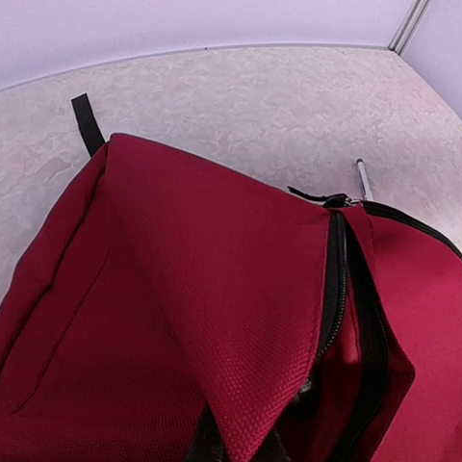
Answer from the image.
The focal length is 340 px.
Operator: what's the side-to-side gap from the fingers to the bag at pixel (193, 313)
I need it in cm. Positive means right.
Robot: -1.2
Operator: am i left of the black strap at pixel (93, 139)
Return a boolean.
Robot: false
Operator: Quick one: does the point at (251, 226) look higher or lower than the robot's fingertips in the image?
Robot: higher
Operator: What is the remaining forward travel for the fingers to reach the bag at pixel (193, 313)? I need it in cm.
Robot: 1.9
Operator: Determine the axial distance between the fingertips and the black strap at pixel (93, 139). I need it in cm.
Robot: 33.5
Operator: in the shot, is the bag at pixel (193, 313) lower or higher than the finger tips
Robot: higher
